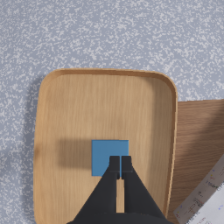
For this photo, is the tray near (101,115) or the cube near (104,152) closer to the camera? I'd say the cube.
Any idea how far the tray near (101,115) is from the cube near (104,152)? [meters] Close to 0.059 m.
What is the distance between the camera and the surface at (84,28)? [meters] Around 0.258 m.
